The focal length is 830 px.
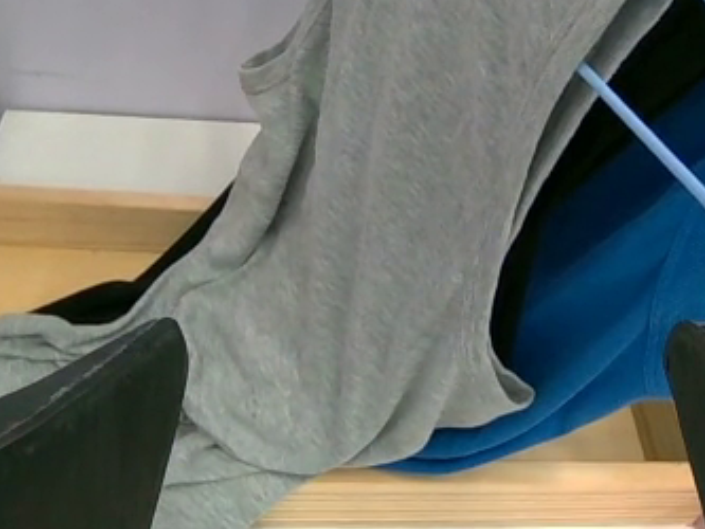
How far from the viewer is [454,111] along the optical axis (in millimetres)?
320

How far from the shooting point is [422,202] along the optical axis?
1.157 feet

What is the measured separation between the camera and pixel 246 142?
764 millimetres

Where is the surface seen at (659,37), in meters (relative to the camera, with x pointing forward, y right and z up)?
(0.261, 0.101, 0.075)

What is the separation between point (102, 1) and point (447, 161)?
473 mm

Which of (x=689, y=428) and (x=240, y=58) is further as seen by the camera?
(x=240, y=58)

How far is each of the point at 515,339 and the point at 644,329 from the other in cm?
8.2

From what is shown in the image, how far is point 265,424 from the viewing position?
0.47 metres

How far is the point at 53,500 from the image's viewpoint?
0.10 metres

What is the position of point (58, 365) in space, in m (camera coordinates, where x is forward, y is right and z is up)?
(0.527, -0.178, -0.061)

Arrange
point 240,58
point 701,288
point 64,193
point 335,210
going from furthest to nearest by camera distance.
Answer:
1. point 240,58
2. point 64,193
3. point 335,210
4. point 701,288

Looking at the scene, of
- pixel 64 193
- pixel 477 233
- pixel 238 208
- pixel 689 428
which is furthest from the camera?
pixel 64 193

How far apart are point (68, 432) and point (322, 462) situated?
360mm

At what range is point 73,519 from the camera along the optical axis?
0.11 metres

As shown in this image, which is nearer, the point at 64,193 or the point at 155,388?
the point at 155,388

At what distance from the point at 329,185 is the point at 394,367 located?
9.6cm

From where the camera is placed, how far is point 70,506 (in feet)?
0.35

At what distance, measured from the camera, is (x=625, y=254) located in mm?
320

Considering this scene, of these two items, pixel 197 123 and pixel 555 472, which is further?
pixel 197 123

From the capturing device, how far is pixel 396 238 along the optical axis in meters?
0.37

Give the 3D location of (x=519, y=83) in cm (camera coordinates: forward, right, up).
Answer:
(27.1, 5.6, 6.1)

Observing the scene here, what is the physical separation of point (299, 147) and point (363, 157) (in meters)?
0.09

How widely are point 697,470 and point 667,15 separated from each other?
174 mm
